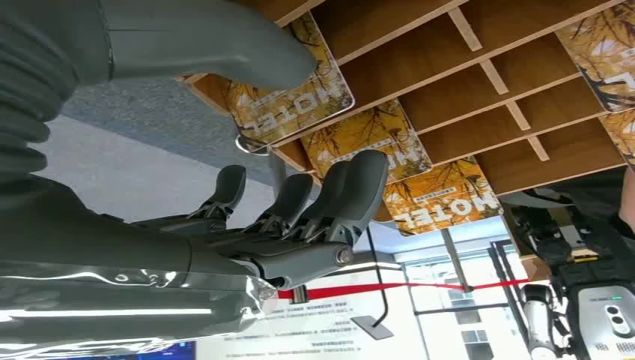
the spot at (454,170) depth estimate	10 inches.
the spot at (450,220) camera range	10 inches.
